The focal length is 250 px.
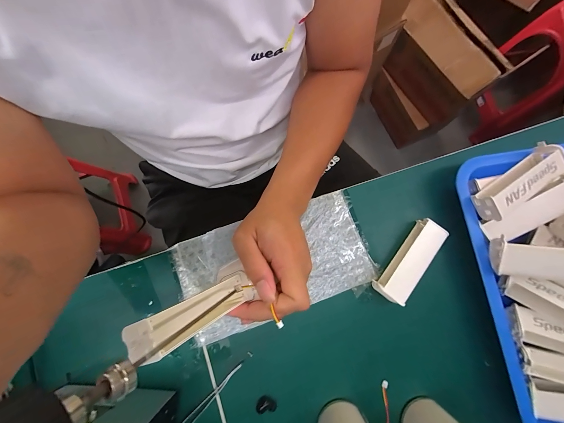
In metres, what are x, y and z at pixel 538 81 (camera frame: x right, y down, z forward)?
(0.999, -0.505, 0.971)

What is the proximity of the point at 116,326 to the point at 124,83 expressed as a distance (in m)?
0.251

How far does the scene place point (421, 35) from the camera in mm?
814

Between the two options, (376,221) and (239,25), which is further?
(376,221)

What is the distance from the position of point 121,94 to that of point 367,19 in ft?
0.878

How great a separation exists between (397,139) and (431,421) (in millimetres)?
1058

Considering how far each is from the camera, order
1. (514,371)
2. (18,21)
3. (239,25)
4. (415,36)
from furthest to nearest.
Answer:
(415,36) → (514,371) → (239,25) → (18,21)

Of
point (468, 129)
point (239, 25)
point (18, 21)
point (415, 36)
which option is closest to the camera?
point (18, 21)

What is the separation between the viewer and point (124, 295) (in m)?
0.294

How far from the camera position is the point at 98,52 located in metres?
0.181

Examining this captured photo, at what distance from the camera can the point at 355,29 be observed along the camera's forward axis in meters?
0.282

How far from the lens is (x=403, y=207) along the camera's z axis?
0.346 m

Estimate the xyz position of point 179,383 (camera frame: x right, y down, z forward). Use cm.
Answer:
(-11.0, 18.6, 26.9)

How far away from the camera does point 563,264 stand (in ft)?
0.939

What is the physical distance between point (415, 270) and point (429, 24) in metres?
0.893

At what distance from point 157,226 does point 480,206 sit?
0.480m

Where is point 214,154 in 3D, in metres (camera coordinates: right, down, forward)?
(-0.094, -0.080, 0.348)

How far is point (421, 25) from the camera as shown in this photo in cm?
80.3

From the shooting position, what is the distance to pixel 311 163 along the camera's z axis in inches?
11.46

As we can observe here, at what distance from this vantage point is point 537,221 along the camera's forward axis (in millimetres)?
293

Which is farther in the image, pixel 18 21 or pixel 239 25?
pixel 239 25

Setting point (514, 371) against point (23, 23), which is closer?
point (23, 23)

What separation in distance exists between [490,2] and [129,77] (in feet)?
4.476
